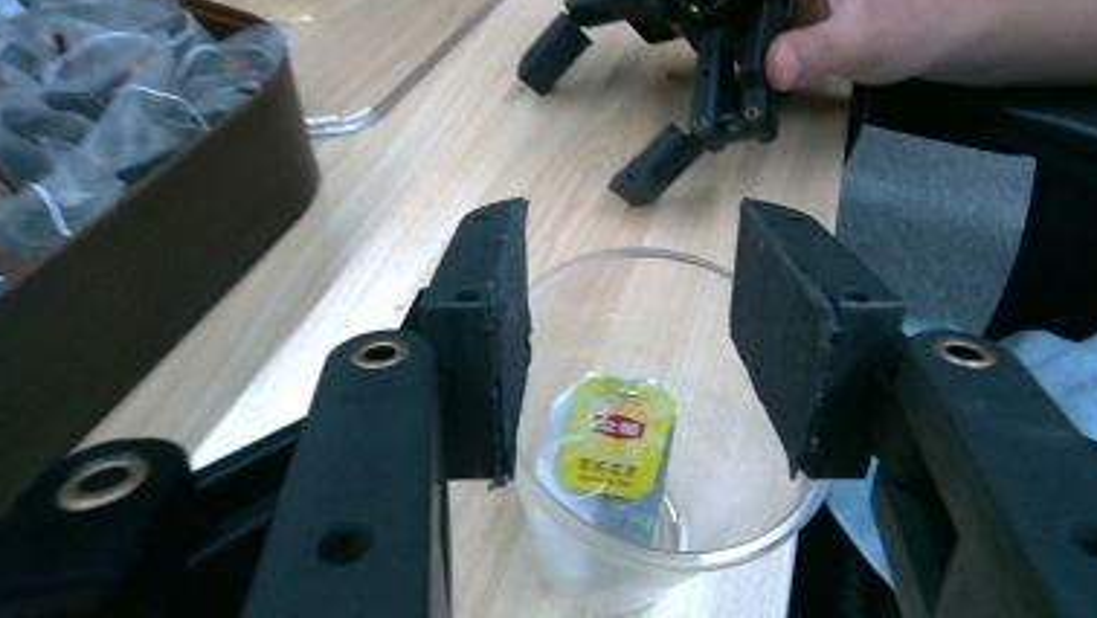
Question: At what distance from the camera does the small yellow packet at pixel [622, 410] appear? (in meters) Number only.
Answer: 0.171

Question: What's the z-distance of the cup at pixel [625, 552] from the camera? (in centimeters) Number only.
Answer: 11.1

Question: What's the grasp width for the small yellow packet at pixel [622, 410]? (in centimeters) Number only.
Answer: 2.8

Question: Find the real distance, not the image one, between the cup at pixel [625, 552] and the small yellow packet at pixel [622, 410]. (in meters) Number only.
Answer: 0.061

